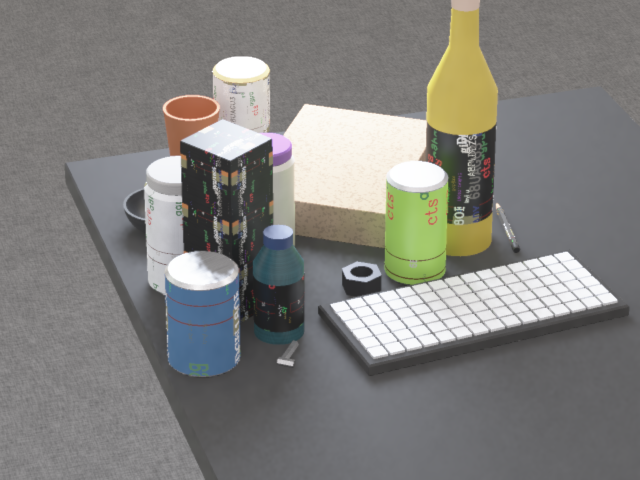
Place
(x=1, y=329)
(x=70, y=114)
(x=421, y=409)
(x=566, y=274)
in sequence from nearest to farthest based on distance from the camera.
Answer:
(x=421, y=409) < (x=566, y=274) < (x=1, y=329) < (x=70, y=114)

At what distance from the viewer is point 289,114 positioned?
15.119 feet

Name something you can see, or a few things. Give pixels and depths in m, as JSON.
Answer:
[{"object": "can", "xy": [202, 314], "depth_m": 2.293}, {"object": "pencil", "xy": [507, 229], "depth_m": 2.585}]

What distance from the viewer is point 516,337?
2.39 metres

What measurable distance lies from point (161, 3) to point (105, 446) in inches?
67.08

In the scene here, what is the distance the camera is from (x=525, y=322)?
2.40 meters

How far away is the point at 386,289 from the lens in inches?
97.89

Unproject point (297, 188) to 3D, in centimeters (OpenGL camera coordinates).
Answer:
(-2.5, 5.8, -259.3)

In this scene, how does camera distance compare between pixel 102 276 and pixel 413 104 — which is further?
pixel 413 104

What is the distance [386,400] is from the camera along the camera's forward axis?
229.9cm

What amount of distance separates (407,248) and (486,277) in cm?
9.1

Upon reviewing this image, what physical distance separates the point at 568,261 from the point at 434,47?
2418mm

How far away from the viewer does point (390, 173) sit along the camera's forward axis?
2458 mm

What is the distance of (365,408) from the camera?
2.29m

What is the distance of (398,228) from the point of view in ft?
8.07

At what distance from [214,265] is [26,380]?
151.3 cm

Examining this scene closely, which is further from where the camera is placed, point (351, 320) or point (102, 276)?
point (102, 276)

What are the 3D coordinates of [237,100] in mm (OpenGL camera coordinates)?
(-95, 161, -2671)
